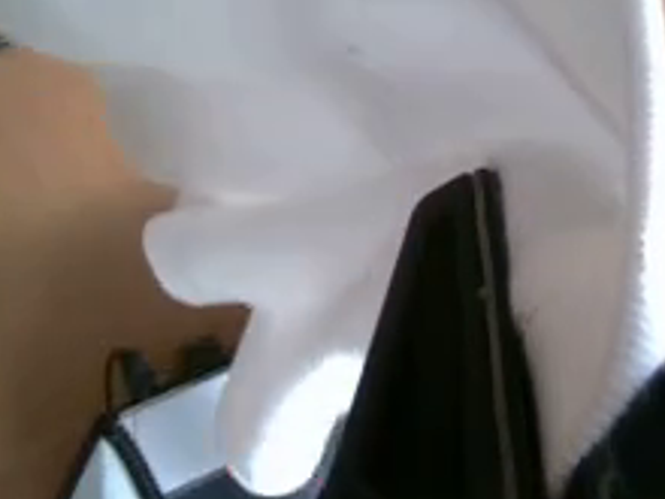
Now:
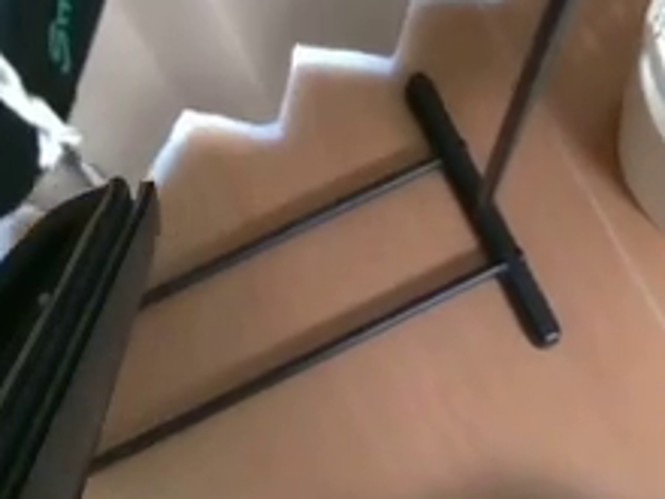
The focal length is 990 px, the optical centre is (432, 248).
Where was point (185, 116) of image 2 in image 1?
out of view
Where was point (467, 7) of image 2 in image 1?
out of view
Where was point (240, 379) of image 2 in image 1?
out of view
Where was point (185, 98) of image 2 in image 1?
out of view
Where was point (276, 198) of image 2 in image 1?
out of view
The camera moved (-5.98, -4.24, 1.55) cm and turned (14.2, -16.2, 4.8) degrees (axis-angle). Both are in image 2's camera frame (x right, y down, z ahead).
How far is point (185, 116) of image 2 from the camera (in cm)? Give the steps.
In image 1: out of view, so can't triangulate
Estimated depth ≈ 134.0 cm
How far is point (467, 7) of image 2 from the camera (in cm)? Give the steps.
In image 1: out of view, so can't triangulate
Estimated depth ≈ 141.3 cm
